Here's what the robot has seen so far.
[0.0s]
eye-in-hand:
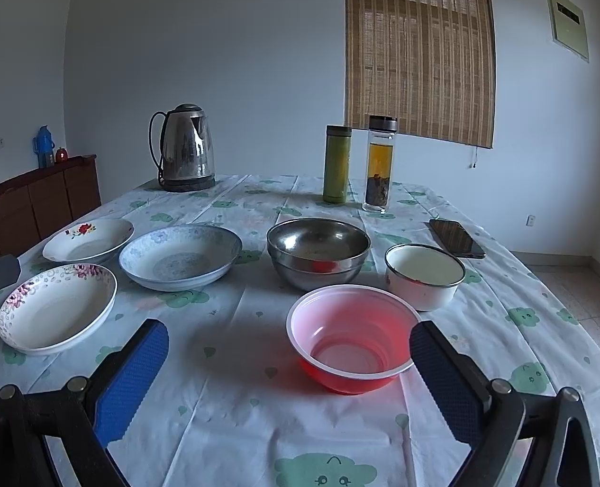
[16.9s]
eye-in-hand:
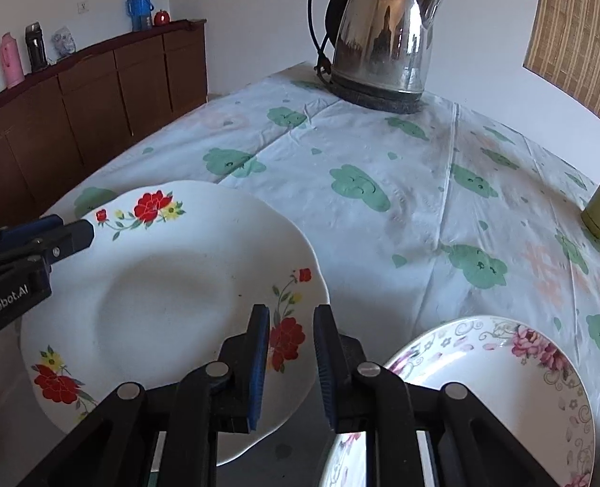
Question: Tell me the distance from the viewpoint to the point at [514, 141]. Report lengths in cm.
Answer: 41.3 cm

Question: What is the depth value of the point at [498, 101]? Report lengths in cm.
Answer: 117.5 cm

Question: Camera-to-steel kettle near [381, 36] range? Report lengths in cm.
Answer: 32.9 cm

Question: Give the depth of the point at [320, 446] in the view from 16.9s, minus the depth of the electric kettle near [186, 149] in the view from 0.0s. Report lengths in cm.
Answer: -61.7 cm

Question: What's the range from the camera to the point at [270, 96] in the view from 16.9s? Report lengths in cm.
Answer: 38.1 cm

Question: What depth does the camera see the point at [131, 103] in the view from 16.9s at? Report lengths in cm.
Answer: 149.1 cm

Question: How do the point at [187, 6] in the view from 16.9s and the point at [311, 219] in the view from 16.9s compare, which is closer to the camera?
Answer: the point at [311, 219] in the view from 16.9s

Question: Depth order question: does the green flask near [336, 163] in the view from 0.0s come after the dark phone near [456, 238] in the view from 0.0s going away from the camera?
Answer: yes

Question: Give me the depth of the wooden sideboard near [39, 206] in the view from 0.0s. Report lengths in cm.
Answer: 147.2 cm

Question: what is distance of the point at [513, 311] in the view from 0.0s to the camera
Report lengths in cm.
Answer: 30.6 cm

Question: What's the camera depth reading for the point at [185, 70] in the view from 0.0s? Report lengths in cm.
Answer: 172.4 cm

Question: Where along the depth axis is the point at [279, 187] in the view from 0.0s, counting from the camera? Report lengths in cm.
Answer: 80.3 cm

